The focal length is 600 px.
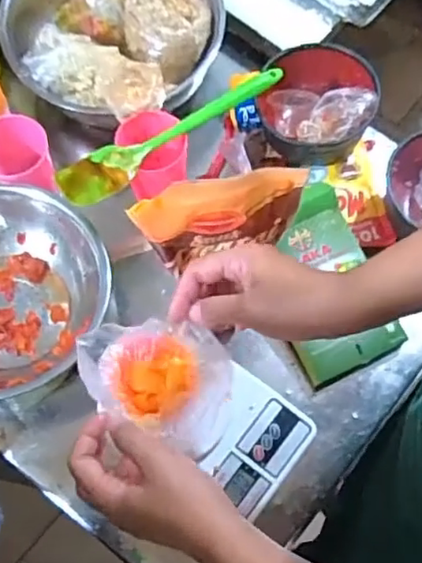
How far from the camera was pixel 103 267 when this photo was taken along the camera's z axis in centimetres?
68.4

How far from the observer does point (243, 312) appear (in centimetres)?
42.5

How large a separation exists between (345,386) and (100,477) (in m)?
0.336

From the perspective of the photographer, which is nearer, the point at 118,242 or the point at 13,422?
the point at 13,422

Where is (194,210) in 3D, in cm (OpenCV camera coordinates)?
(-1.2, -5.2, 48.2)

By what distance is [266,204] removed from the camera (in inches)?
19.41

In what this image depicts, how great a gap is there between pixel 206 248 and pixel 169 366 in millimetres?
110

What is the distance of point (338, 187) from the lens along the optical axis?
752mm

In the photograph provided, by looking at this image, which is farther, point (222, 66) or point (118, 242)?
point (222, 66)

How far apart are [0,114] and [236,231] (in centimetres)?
37.7

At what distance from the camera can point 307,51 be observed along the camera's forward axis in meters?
0.751

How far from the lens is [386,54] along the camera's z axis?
1703 mm

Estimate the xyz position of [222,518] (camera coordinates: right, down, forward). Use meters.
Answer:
(0.008, 0.158, 0.379)

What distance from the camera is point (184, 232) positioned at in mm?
501

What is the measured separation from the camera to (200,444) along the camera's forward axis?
23.87 inches

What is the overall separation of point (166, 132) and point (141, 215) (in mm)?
215

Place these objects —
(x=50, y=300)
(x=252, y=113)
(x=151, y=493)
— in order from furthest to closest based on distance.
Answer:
1. (x=252, y=113)
2. (x=50, y=300)
3. (x=151, y=493)

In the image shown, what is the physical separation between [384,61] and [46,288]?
1.332m

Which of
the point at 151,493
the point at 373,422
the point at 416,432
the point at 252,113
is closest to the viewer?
the point at 151,493

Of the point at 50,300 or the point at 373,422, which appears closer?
the point at 373,422

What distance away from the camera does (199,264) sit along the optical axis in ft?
1.487

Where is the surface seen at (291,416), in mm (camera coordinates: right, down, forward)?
(87, 147, 626)

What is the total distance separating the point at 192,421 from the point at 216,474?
0.060 metres
